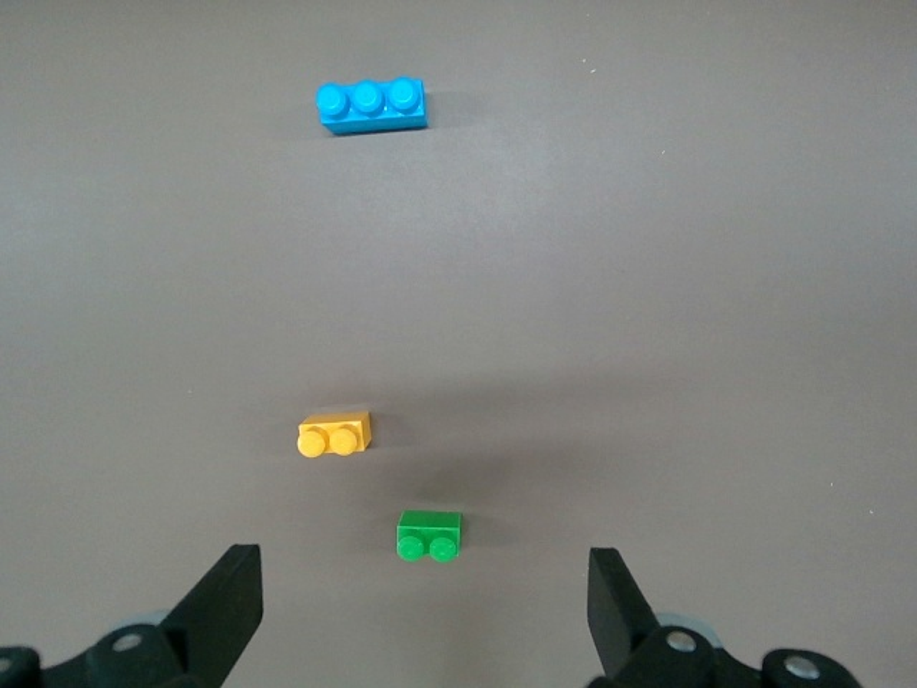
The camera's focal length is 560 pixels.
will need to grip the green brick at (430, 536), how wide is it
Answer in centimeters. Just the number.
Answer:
6.4
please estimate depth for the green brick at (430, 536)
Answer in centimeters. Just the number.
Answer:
55.0
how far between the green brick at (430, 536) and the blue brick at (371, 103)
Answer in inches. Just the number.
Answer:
16.1
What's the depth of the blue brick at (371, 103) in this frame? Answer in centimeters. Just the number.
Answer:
48.5
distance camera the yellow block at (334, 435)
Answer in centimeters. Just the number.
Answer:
52.7
